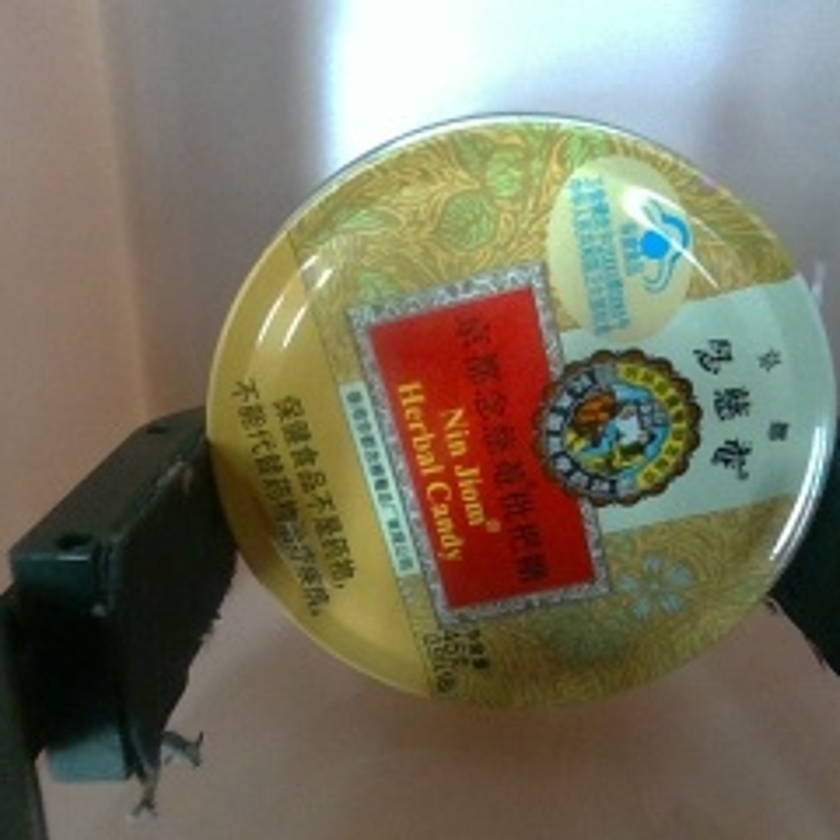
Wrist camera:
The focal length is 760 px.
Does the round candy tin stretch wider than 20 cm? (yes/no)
no
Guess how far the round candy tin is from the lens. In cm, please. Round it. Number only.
8
